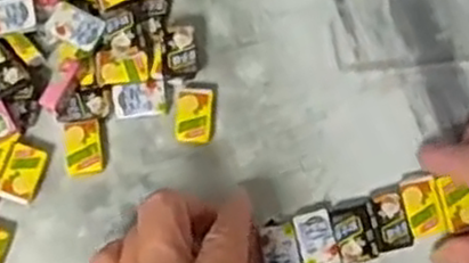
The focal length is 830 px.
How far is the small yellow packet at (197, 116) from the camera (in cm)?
40.5
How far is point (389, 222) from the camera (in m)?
0.386
